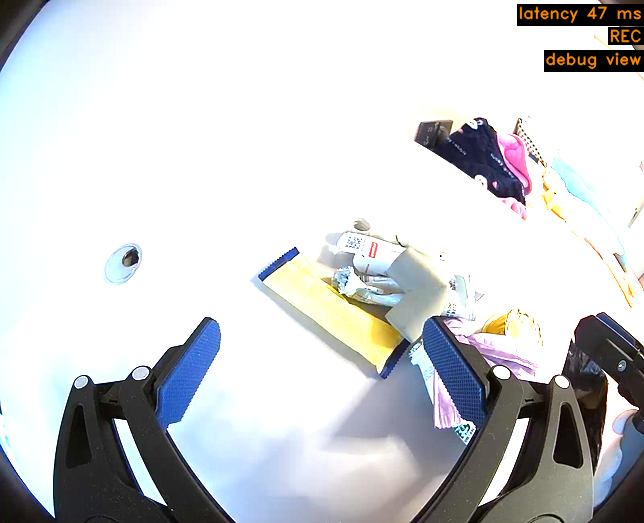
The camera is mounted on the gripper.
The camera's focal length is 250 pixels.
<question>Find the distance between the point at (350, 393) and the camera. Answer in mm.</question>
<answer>176 millimetres</answer>
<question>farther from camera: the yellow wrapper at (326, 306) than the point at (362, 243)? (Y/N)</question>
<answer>N</answer>
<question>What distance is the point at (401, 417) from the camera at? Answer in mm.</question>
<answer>164 millimetres</answer>
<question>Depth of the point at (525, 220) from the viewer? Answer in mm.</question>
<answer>435 millimetres</answer>
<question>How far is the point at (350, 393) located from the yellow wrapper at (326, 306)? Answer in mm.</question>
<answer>76 millimetres</answer>
